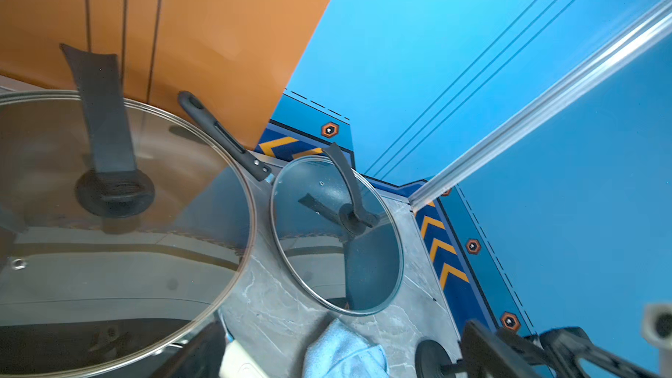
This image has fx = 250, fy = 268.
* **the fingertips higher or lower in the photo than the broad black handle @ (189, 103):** lower
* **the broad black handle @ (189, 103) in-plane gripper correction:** left 228 mm; up 37 mm
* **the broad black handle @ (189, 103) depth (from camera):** 362 mm
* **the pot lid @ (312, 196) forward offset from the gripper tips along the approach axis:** 395 mm
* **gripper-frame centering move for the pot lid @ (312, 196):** left 68 mm; down 147 mm
